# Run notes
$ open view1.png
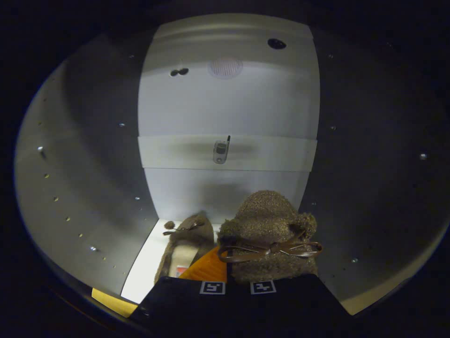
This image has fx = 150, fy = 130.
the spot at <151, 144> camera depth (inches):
10.9
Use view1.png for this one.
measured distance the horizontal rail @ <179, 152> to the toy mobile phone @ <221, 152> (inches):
3.1
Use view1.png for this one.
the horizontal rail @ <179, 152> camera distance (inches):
11.0
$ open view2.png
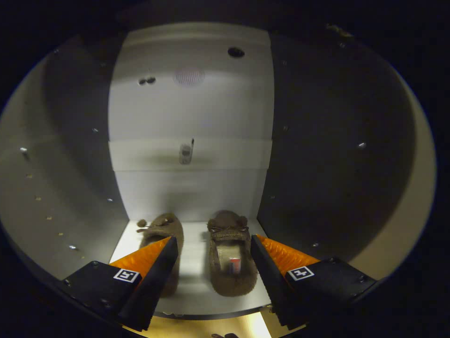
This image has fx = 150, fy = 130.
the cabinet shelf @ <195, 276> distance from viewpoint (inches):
7.7
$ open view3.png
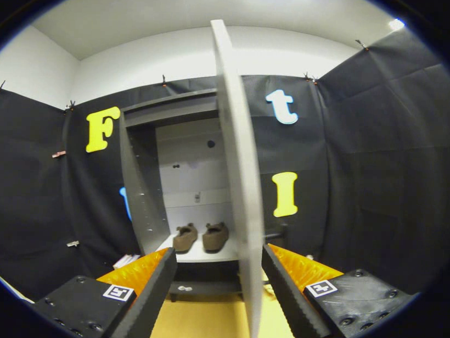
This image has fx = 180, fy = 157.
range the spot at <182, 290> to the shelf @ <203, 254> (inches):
9.7
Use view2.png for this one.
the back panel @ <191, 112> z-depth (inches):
10.7
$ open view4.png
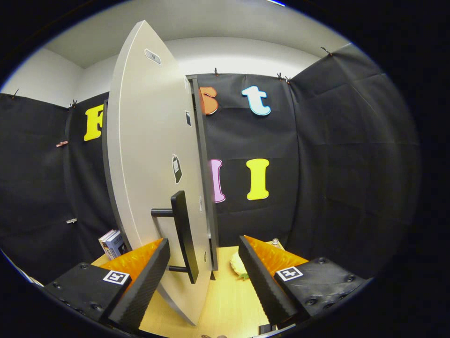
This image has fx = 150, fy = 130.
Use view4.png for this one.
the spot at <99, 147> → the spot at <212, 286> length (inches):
48.7
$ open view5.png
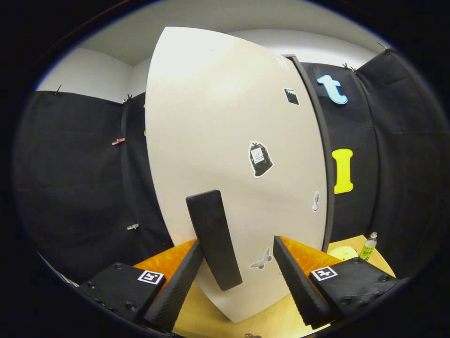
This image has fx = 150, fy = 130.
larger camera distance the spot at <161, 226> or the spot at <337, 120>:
spot at <161, 226>
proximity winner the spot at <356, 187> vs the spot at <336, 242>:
spot at <336, 242>
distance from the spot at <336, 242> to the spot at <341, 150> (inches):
24.0
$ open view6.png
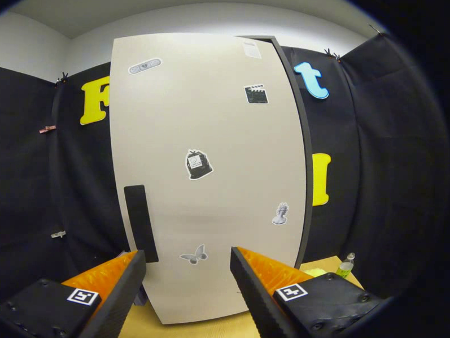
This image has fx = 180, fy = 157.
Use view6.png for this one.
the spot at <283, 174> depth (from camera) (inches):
13.3
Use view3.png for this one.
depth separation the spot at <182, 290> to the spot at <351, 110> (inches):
10.3
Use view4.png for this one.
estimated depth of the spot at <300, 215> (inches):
40.0
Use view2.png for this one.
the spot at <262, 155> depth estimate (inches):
12.7
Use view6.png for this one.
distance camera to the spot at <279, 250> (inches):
13.9
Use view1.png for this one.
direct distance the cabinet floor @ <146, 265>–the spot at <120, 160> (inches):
8.7
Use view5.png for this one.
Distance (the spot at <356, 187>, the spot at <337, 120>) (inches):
19.2
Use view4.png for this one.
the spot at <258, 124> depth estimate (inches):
38.2
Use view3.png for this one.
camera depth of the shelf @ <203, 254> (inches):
23.7
